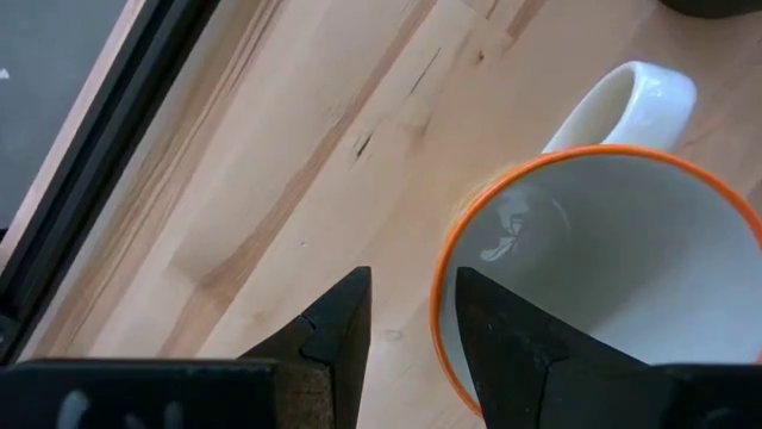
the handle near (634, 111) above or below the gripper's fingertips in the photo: Above
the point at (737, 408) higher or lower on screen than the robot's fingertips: Lower
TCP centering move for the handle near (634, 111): Right by 57 millimetres, up by 47 millimetres
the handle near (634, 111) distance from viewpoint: 103 millimetres
